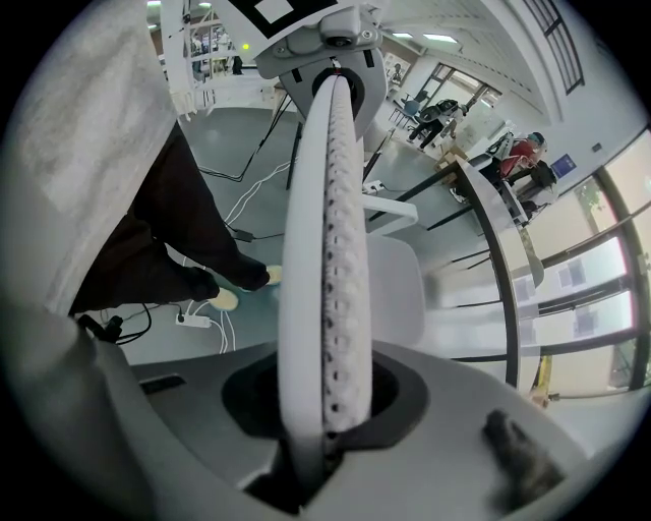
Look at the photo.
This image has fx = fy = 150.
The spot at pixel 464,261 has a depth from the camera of 1.48 m.
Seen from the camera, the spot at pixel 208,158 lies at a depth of 0.96 m.
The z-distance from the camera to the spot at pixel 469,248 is 1.60 m.
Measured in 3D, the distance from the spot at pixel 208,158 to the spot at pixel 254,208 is 0.74 m.
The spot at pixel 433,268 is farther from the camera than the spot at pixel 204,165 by 0.34 m.
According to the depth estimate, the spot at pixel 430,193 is 1.68 m from the camera.
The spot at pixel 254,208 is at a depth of 0.96 m.
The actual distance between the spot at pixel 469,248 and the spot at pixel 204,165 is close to 3.00 m.
